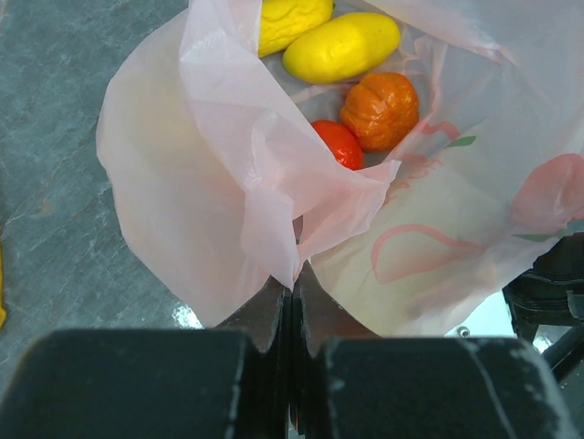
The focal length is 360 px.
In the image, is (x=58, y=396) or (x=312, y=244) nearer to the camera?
(x=58, y=396)

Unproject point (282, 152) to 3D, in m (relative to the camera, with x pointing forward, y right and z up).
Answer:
(0.135, -0.004, 0.025)

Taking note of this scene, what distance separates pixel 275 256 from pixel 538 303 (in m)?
0.186

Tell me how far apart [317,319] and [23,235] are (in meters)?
0.358

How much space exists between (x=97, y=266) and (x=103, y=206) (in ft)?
0.190

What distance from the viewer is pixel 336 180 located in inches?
5.55

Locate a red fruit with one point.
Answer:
[334,146]

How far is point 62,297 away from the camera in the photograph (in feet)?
1.110

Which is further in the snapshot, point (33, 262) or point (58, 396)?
point (33, 262)

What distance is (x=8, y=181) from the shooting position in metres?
0.339

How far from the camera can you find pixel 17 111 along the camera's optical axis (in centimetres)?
34.6

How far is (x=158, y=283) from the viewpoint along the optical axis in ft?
1.161

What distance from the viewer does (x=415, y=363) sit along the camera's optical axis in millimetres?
32

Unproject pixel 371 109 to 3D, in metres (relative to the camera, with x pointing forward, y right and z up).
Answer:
(0.345, 0.075, 0.104)

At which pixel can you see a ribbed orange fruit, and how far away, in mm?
[380,109], 344 mm

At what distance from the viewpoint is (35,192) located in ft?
1.123

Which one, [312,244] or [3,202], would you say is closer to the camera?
[312,244]

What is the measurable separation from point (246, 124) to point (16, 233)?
0.319m

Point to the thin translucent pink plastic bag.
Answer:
[209, 182]

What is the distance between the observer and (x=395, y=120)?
1.142 ft
